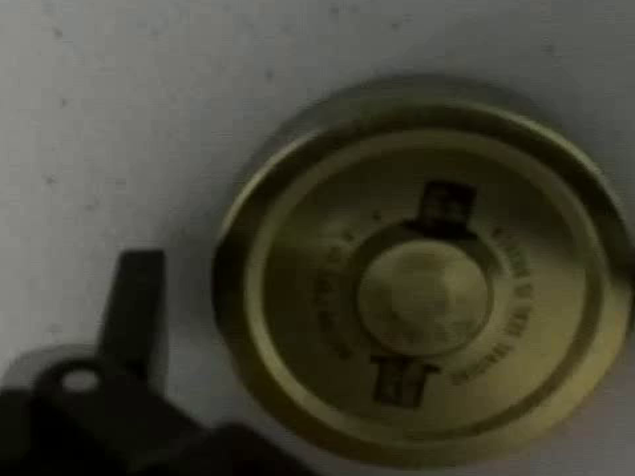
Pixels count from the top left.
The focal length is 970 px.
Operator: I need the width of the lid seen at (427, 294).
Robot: approximately 6.5 cm
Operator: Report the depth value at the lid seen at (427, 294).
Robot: approximately 15.5 cm
